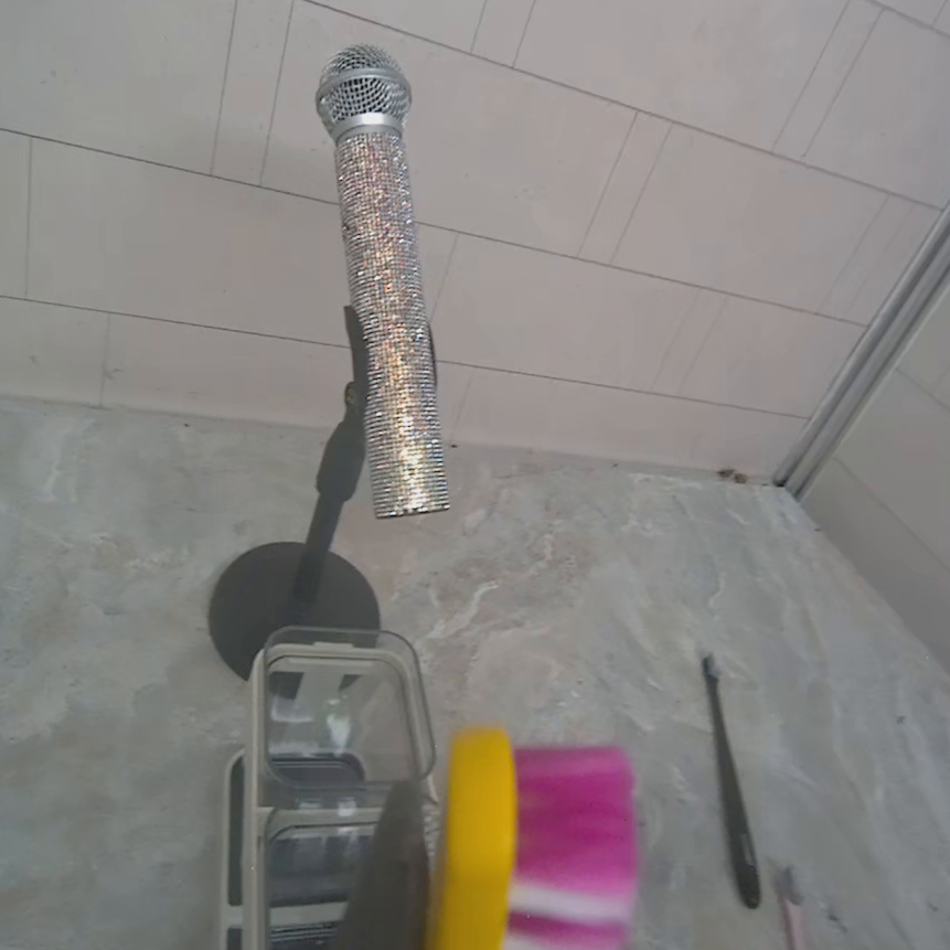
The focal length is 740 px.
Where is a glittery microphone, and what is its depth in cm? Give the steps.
Position in the image: (364, 95)
Edge pixels: (359, 45), (402, 514)
Span in the image = √((402 - 359)² + (514 - 45)²) = 471 px
True span ≈ 21.9 cm
Depth = focal length · true span / span in the image = 740 · 21.9 / 471 = 34.4 cm
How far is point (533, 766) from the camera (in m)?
0.073
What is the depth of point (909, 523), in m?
0.776
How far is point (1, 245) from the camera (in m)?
0.535
